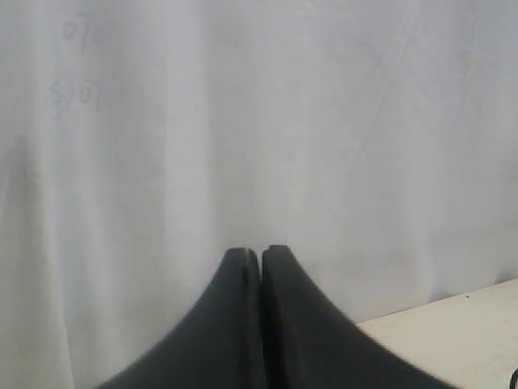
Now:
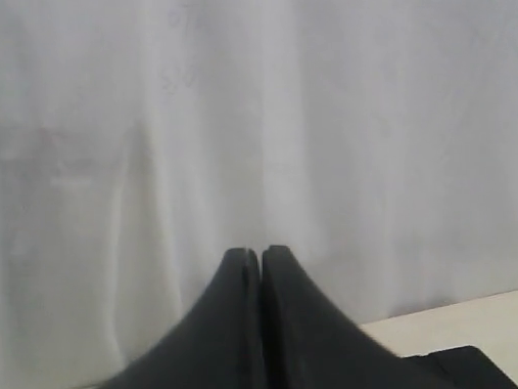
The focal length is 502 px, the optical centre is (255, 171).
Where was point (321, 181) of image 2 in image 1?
[225, 206]
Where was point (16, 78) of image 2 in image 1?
out of view
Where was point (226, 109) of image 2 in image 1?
[125, 128]
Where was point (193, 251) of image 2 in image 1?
[84, 281]
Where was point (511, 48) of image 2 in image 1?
[406, 81]
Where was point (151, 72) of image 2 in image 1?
[40, 85]
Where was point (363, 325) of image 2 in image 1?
hidden
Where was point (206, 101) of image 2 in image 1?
[104, 120]
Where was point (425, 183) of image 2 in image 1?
[326, 208]
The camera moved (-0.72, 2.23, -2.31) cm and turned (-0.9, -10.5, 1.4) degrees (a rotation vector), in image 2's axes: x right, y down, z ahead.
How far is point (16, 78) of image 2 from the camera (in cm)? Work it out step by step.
Same point in image 1: out of view, so can't triangulate
Depth by eye ≈ 59.7 cm
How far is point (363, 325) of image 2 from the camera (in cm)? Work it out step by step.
Same point in image 1: hidden, so can't triangulate
Depth by eye ≈ 79.2 cm
